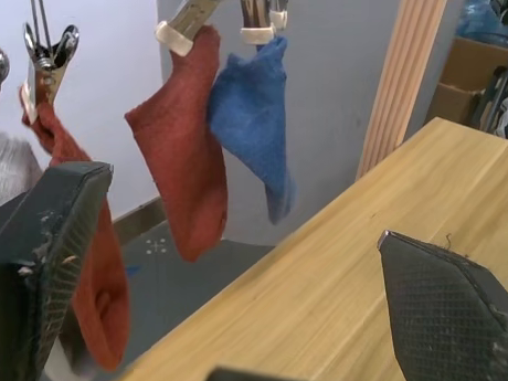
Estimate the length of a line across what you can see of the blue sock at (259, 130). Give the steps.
True size ≈ 4.8 cm
Edge pixels: (214, 134), (285, 129)
Size in the image = √((285 - 214)² + (134 - 129)²) = 71 px
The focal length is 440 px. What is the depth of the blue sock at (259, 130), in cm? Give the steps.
Distance = focal length · true size / size in the image = 440 · 4.8 / 71 = 29.7 cm
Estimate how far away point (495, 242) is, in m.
0.350
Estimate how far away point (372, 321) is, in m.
0.317
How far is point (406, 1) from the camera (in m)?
0.469
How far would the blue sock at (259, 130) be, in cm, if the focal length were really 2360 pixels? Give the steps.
Distance = focal length · true size / size in the image = 2360 · 4.8 / 71 = 159.5 cm
